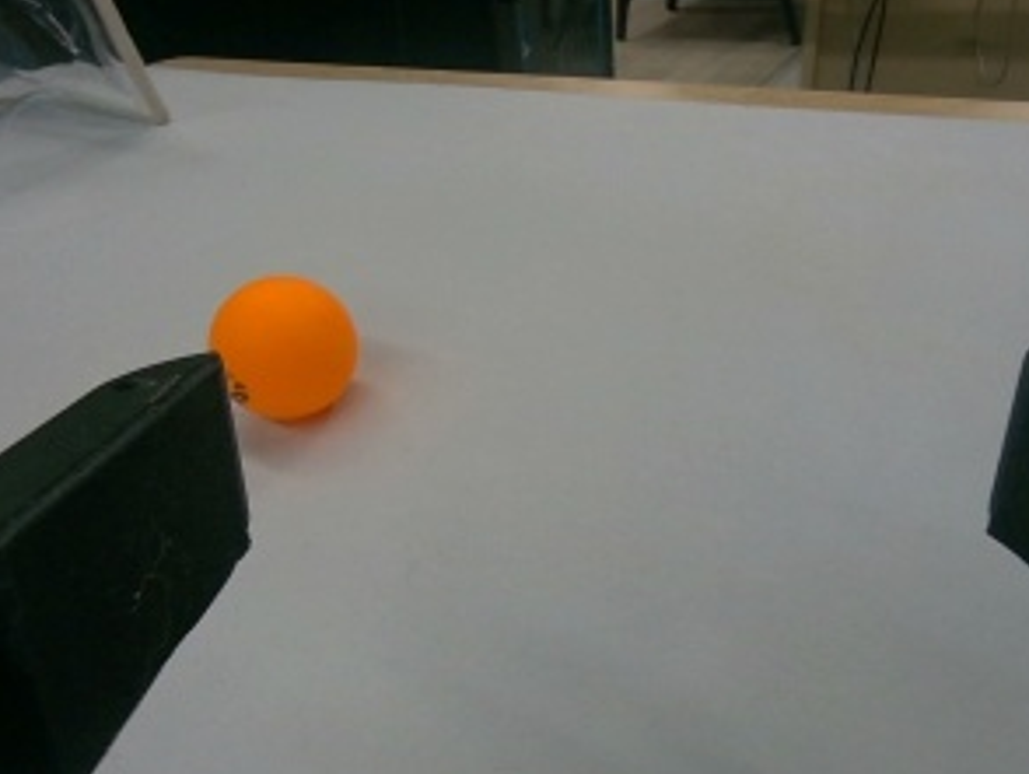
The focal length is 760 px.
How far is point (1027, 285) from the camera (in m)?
0.24
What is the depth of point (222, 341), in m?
0.20
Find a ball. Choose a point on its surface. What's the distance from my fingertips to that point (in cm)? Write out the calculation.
Where the fingertips would meet: at (622, 436), depth ≈ 11.2 cm
Ball: at (285, 348), depth ≈ 19.7 cm
Forward = object depth - fingertip depth = 19.7 - 11.2 = 8.5 cm
Right of the fingertips ≈ -8.1 cm
Down from the fingertips ≈ -1.8 cm
Distance = √(forward² + right² + down²) = √(8.5² + (-8.1)² + (-1.8)²) = 11.9 cm
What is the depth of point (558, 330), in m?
0.24
